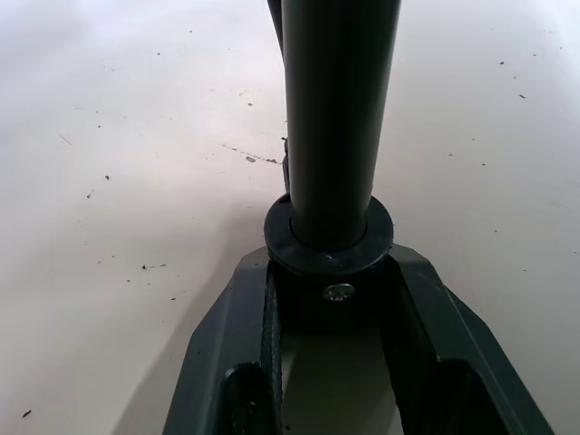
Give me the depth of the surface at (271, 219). ~8.2cm.
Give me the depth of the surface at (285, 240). ~7.7cm.
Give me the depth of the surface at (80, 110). ~17.4cm.
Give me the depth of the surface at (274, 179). ~13.7cm.
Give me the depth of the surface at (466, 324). ~6.3cm.
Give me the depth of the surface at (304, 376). ~8.6cm.
